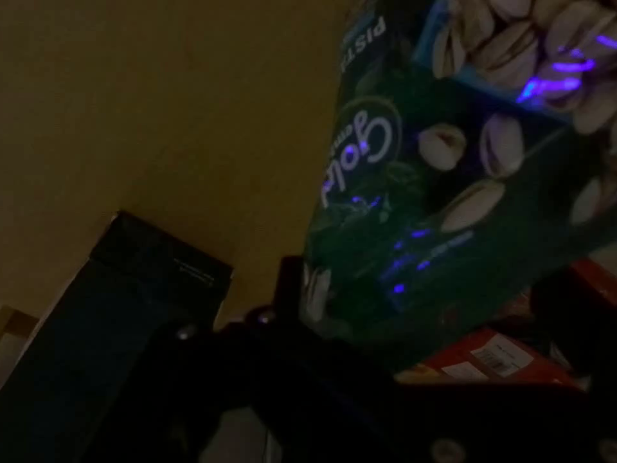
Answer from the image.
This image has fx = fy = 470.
Question: From the camera's point of view, which is nearer: point 3,238 or point 589,62?
Answer: point 589,62

Question: How far off is point 535,53 from whoever took this picture? I need it in cm. Round it. Spell it out.
Answer: thirteen centimetres

Question: Work out how far point 41,429 is from the camera's viewpoint. I need it in cm. Round it. Spell it out.
Answer: twenty-eight centimetres

Question: Okay, point 450,319 versus point 353,96: which one's closer to the camera?
Answer: point 450,319

Question: What distance is point 378,310 from the camera at? I need it in cm. Round it. Spell it out.
Answer: fourteen centimetres

Question: Report the point-to-point distance between point 535,53 and point 378,310. I need it in cm. Round it. Spell it out.
Answer: nine centimetres

